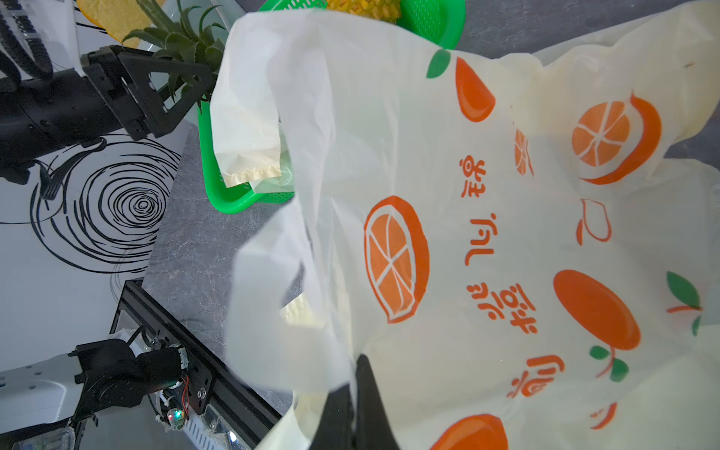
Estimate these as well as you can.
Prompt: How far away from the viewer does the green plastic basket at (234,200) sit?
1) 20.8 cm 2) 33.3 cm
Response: 2)

